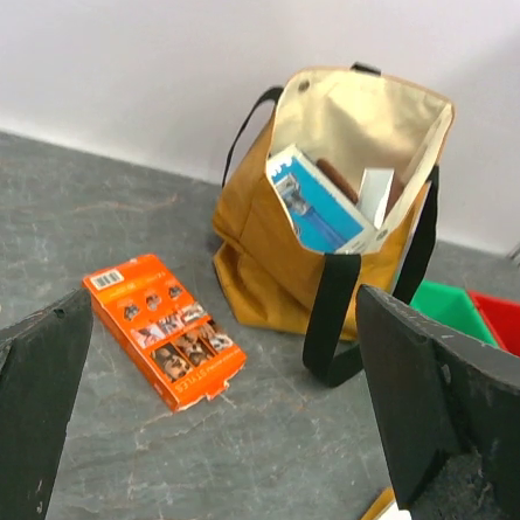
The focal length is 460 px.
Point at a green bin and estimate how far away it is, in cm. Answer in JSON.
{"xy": [446, 304], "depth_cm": 65.2}
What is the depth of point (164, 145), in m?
0.757
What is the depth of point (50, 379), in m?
0.113
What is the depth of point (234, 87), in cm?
70.9
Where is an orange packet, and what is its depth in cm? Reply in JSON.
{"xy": [187, 356], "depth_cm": 47.1}
